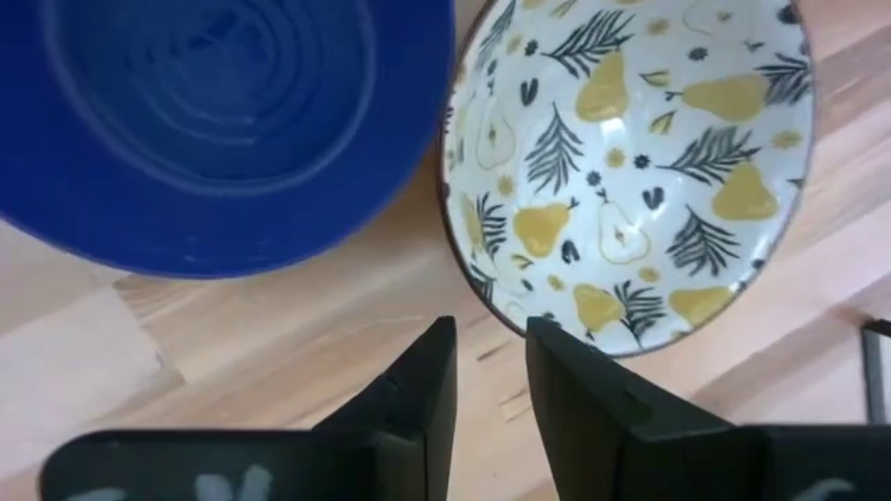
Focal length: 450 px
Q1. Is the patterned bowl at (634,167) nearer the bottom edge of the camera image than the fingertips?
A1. no

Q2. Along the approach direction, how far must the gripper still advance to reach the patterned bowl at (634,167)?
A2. 73 mm

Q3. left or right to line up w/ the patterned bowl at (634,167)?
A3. right

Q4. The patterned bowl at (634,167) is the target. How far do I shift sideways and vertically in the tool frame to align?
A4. right by 60 mm, up by 27 mm

